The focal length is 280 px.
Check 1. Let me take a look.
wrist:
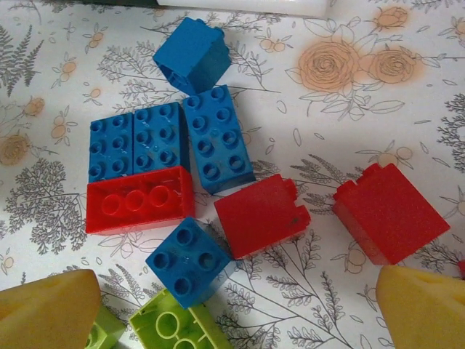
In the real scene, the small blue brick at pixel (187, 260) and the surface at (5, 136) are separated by 8.3 in, point to point.
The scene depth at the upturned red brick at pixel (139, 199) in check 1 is 6.8 in.
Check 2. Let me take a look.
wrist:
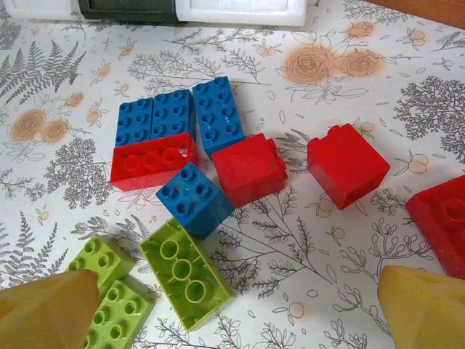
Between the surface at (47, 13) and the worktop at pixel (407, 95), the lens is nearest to the worktop at pixel (407, 95).
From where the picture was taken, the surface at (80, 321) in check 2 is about 3.3 in away.
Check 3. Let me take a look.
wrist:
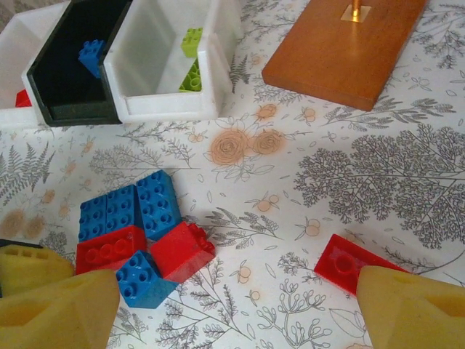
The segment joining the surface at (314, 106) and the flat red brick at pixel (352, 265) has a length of 6.4 in.
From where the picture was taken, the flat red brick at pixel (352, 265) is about 7.7 in away.
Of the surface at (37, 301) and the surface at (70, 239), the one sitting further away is the surface at (70, 239).
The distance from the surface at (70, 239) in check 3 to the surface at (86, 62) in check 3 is 9.6 in.
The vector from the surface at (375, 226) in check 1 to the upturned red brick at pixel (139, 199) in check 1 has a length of 5.1 in.
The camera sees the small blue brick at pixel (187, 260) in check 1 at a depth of 5.4 in.
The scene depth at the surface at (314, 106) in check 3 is 11.4 in.
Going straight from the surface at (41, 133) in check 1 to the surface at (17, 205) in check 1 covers 2.3 in.
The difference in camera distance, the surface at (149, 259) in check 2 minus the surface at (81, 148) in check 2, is -3.3 in.
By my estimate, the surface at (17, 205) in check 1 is 8.4 in from the camera.
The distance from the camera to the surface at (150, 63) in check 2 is 11.5 in.
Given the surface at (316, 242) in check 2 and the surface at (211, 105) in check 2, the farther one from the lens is the surface at (211, 105) in check 2.
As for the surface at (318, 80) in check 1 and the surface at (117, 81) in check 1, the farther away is the surface at (117, 81) in check 1.
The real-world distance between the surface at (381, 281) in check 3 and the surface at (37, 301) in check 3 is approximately 3.6 in.
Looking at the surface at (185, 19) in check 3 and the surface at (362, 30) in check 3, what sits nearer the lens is the surface at (362, 30) in check 3.
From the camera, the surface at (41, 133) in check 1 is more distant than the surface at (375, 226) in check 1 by 3.8 in.
